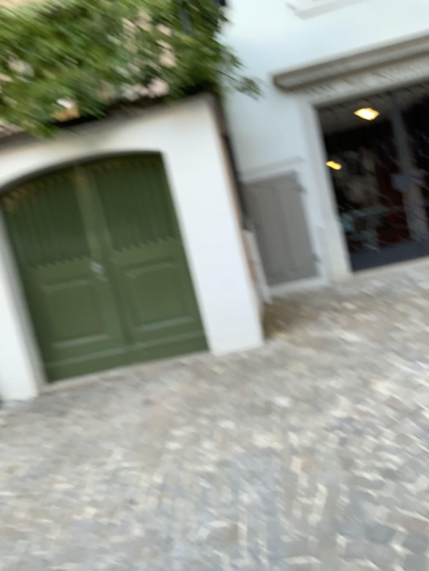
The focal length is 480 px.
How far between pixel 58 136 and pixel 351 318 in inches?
111

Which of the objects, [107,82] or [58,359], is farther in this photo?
[58,359]

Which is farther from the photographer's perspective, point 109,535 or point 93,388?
point 93,388

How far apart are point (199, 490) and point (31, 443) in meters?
1.48

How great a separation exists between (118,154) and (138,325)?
152 centimetres

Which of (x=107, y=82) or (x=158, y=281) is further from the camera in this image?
(x=158, y=281)

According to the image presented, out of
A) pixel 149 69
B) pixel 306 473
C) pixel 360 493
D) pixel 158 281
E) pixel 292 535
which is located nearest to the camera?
pixel 292 535

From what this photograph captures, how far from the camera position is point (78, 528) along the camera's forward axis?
2211 mm

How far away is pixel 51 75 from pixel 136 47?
2.29 ft

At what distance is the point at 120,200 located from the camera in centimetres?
425

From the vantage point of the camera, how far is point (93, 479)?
2.57 meters

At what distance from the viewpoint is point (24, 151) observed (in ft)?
13.2

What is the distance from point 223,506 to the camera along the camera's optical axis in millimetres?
2102

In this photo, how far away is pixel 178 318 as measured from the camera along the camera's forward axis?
4324mm

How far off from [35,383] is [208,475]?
251cm

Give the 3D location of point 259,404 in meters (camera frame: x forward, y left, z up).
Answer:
(2.91, -0.28, -0.75)

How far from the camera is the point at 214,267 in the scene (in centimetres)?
404

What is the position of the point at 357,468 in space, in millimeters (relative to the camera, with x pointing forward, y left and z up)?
(2125, -634, -834)

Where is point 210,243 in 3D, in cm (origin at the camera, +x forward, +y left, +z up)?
(402, 3, 30)

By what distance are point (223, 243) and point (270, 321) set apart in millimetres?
897

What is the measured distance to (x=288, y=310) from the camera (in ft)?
15.1

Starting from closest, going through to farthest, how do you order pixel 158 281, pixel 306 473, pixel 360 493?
pixel 360 493 < pixel 306 473 < pixel 158 281

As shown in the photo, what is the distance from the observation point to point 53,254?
4.36 metres
